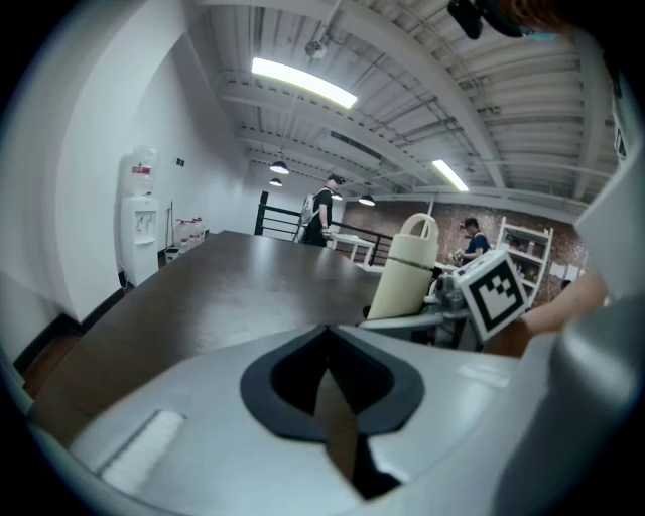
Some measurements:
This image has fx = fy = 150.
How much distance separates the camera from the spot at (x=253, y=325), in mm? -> 236mm.
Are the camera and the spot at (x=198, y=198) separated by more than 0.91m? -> Yep.
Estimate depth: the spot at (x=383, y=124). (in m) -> 2.103m.
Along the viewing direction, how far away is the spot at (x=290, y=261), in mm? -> 633mm.
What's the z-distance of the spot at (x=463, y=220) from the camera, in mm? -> 2831mm.
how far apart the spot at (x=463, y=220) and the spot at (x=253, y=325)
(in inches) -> 173.2in.
